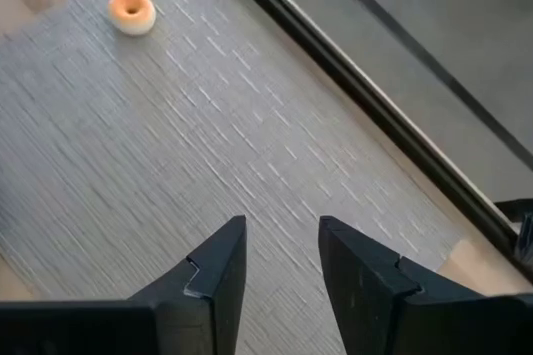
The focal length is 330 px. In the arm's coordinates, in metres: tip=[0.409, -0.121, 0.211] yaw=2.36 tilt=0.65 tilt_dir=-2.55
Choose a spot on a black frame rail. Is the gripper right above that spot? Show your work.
Black frame rail: pixel (390, 120)
Spot straight below the gripper: (236, 261)
Gap right in the picture: about 0.172 m
Gap up in the picture: about 0.158 m
Picture right, in the arm's axes = (cos(yaw), sin(yaw)) = (cos(2.36), sin(2.36)) = (-0.710, 0.704)
Picture up, in the arm's axes = (-sin(yaw), cos(yaw)) = (-0.704, -0.710)
Move = gap right * picture right + gap up * picture up = 0.172 * (-0.710, 0.704) + 0.158 * (-0.704, -0.710) = (-0.233, 0.009) m
New position = tip + move = (0.409, -0.121) + (-0.233, 0.009) = (0.176, -0.112) m
Distance to move = sqrt((-0.233)^2 + 0.009^2) = 0.233 m
Lined up (within 0.02 m)? 0.233 >= 0.02, so no
